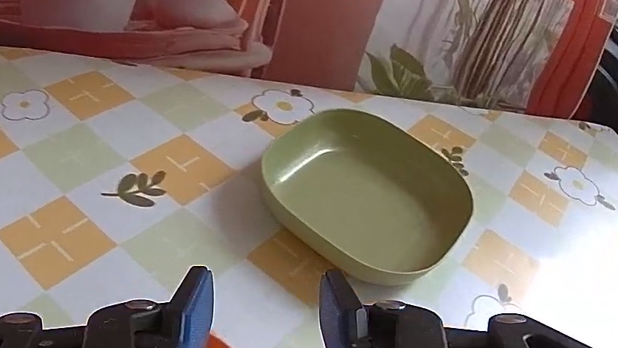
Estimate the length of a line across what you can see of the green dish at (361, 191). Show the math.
Physical size: about 14.6 cm
Edge pixels: (279, 138), (448, 250)
Size in the image = sqrt((448 - 279)^2 + (250 - 138)^2) = 203 px
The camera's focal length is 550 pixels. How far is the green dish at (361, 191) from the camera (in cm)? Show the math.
Depth = focal length * physical size / size in the image = 550 * 14.6 / 203 = 39.6 cm
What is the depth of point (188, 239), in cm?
34.7
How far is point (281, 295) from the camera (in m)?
0.33
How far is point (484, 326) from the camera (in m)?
0.34
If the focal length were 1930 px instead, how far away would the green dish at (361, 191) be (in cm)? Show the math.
Depth = focal length * physical size / size in the image = 1930 * 14.6 / 203 = 138.8 cm
